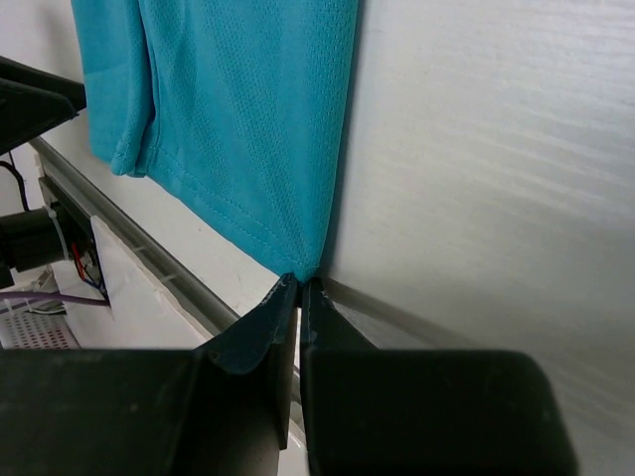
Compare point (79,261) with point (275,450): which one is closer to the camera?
Comparing how far point (79,261) and point (275,450) are from the camera, the nearer is point (275,450).
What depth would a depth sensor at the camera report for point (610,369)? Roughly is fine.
Relative to the camera, point (610,369) sits at a depth of 8cm.
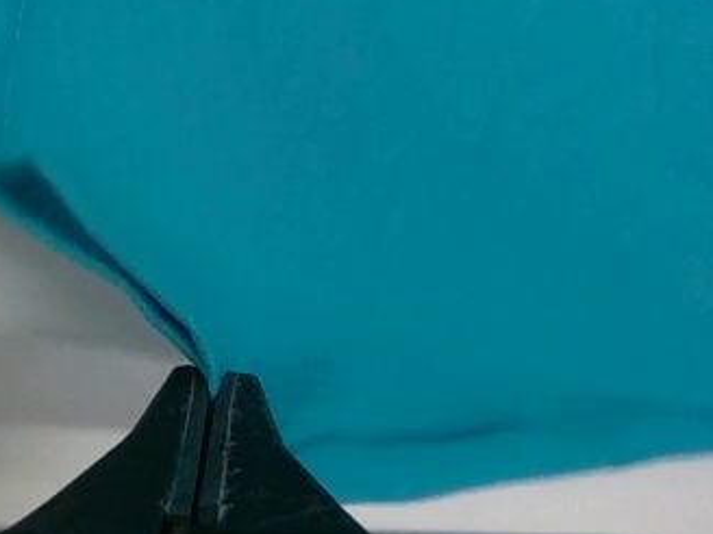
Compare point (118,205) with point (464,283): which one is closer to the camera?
Comparing how far point (118,205) and point (464,283) are from the camera, the nearer is point (118,205).
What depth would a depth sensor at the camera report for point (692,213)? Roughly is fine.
Relative to the camera, point (692,213) sits at a depth of 30cm.
